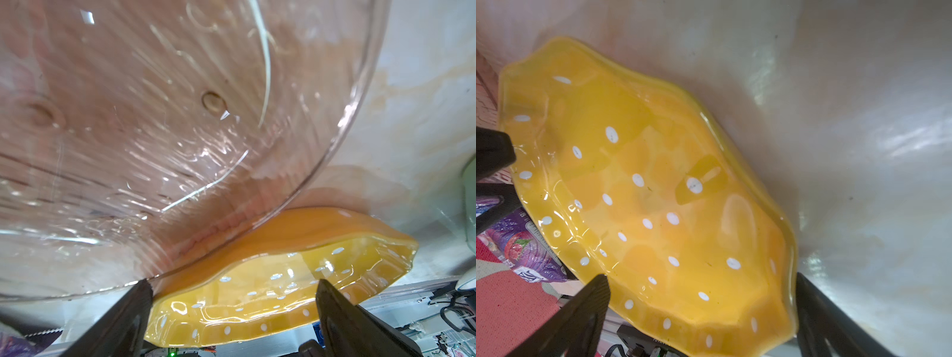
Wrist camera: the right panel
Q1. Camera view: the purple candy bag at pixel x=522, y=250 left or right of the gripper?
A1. The purple candy bag at pixel x=522, y=250? left.

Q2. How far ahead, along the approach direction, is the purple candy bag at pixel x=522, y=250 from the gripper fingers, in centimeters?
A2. About 10.1 cm along the axis.

